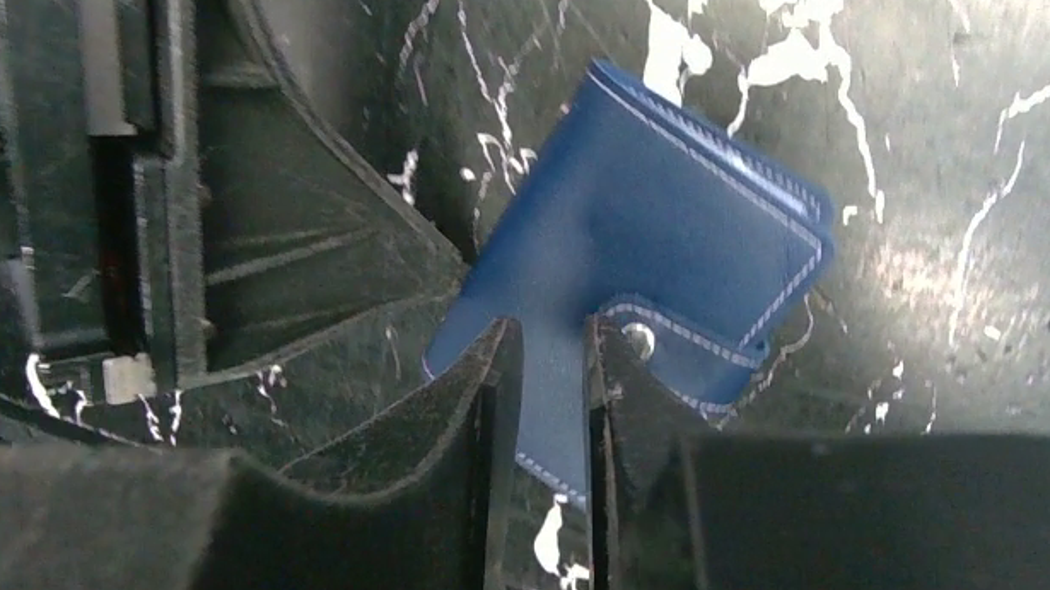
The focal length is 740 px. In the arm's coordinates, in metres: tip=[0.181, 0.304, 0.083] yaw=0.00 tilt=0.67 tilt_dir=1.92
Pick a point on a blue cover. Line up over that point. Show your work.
Blue cover: at (658, 232)
Spot straight below the gripper: (605, 265)
Offset right in the image ~ 0.013 m
Offset up in the image ~ 0.010 m
Image right, in the arm's axes = (cos(yaw), sin(yaw)) = (cos(0.00), sin(0.00)) = (1.000, 0.000)
Image up, in the arm's axes = (-sin(yaw), cos(yaw)) = (0.000, 1.000)
Move = offset right * image right + offset up * image up = 0.013 * (1.000, 0.000) + 0.010 * (0.000, 1.000) = (0.013, 0.010) m
Goal = tip + move = (0.181, 0.304) + (0.013, 0.010) = (0.194, 0.314) m
Distance to move = sqrt(0.013**2 + 0.010**2) = 0.016 m
Lined up before the move (within 0.02 m)? 0.016 < 0.02, so yes
